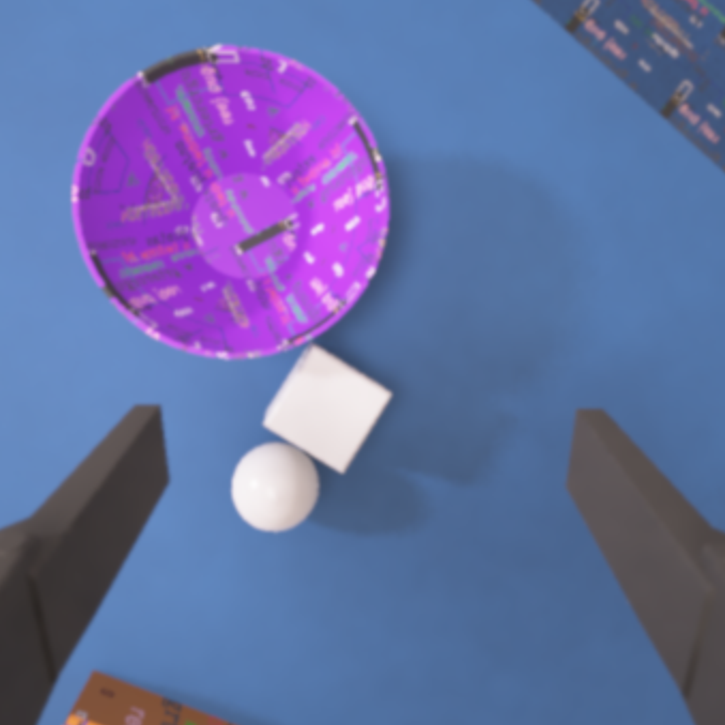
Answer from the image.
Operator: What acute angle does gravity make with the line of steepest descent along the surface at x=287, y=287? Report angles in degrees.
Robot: 34 deg
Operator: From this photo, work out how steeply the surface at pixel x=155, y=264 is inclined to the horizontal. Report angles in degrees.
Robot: 58 deg
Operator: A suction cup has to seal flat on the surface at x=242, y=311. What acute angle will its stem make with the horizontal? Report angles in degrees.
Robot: 32 deg
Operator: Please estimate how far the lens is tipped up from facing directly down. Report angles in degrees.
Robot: 9 deg
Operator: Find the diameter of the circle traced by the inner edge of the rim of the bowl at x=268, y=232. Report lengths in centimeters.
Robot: 11.9cm
